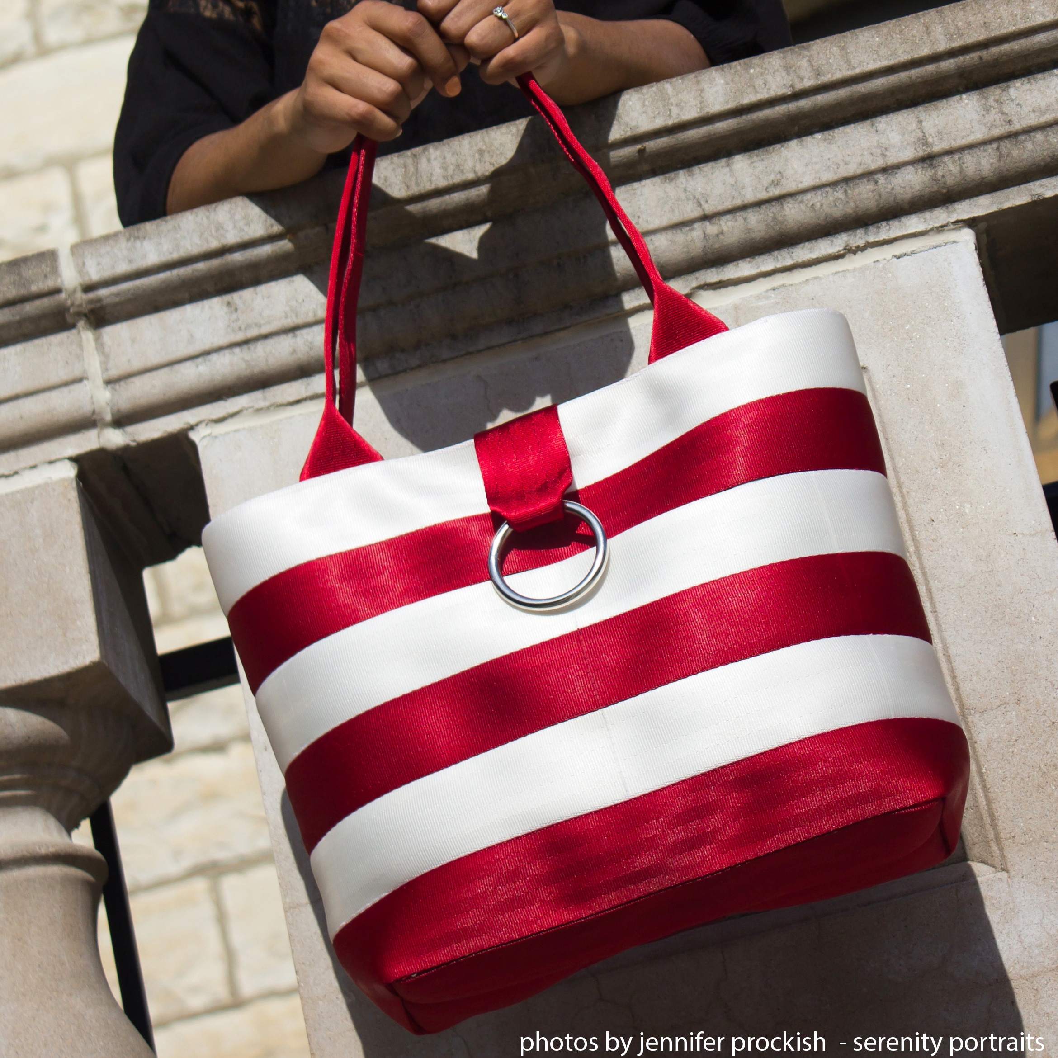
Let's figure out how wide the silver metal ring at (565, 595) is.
Approximately 6.3 centimetres.
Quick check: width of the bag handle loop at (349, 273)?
Approximately 18.4 centimetres.
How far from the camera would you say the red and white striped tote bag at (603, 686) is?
Approximately 81.3 centimetres.
